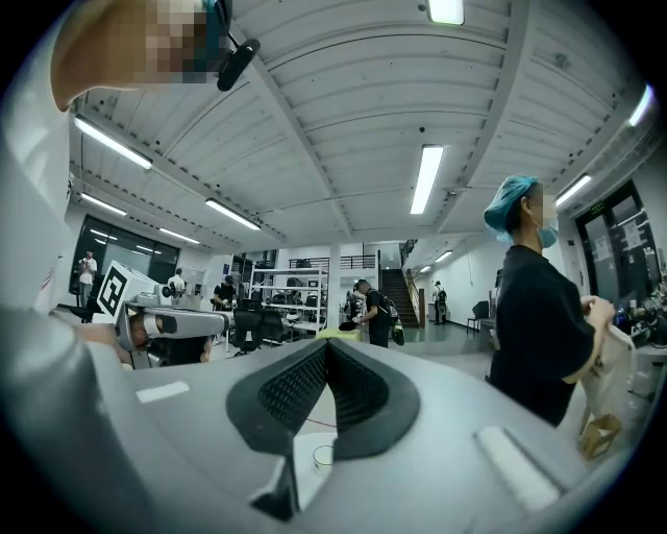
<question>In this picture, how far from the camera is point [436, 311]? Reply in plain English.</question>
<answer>The depth of point [436, 311] is 497.4 cm.</answer>
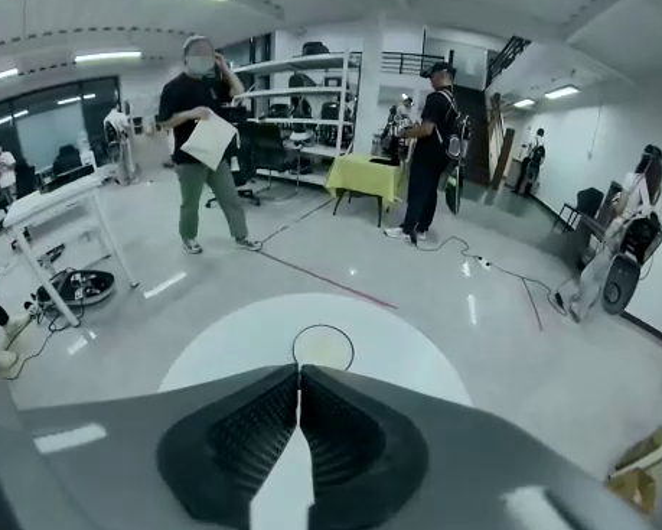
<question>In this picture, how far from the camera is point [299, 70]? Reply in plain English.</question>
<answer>The depth of point [299, 70] is 280.3 cm.</answer>
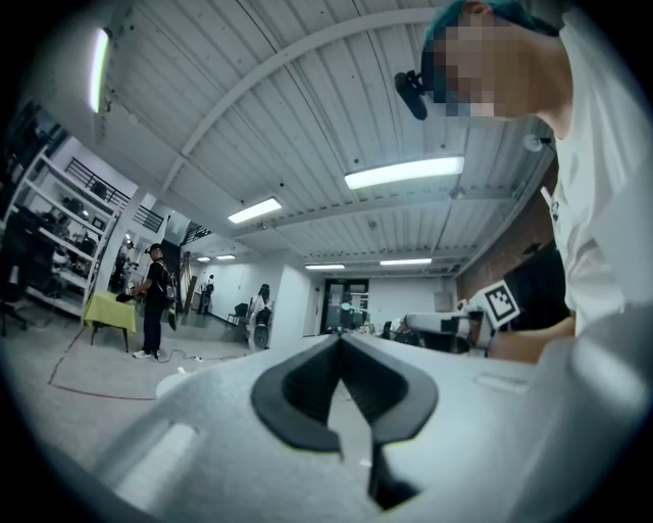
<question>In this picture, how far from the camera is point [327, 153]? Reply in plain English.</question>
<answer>The depth of point [327, 153] is 174.5 cm.</answer>
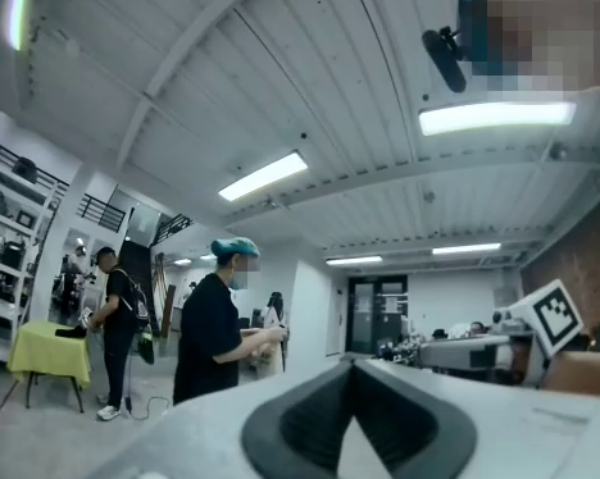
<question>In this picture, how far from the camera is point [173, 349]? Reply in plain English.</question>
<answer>The depth of point [173, 349] is 351.9 cm.</answer>
